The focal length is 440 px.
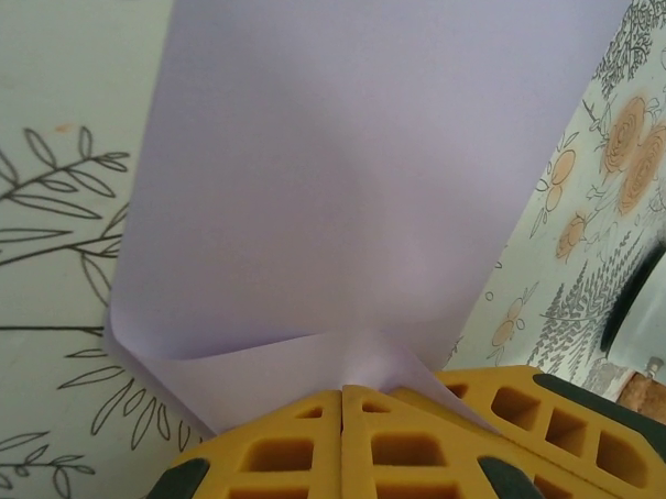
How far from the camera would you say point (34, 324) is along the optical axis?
54 millimetres

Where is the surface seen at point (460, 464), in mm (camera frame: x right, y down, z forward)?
(18, 30, 61)

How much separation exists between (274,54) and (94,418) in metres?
0.060

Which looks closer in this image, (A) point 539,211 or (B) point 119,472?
(B) point 119,472

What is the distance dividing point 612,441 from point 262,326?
8.3cm

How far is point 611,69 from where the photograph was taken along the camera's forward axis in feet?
0.411

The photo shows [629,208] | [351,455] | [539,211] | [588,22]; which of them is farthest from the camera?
[629,208]

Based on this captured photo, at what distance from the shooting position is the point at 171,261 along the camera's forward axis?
0.062 meters

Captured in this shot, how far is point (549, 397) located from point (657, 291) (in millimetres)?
183

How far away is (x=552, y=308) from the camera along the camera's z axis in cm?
17.9

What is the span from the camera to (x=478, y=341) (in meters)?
0.144

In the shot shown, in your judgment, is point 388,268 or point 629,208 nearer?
point 388,268

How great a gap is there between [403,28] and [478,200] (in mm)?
51

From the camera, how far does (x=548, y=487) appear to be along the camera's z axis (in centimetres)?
7.7

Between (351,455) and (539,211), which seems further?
(539,211)

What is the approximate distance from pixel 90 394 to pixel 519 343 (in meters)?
0.155

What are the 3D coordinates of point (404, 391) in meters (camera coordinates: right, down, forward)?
(0.017, 0.033, 0.101)

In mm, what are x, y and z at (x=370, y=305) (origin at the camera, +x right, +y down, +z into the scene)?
(8, 12, 97)

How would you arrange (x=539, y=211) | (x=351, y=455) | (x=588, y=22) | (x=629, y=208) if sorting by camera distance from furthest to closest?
(x=629, y=208) → (x=539, y=211) → (x=588, y=22) → (x=351, y=455)

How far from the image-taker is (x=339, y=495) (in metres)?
0.055

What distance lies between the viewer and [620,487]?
0.080 meters

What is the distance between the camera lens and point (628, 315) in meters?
0.245

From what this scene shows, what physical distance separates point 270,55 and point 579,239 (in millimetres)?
151
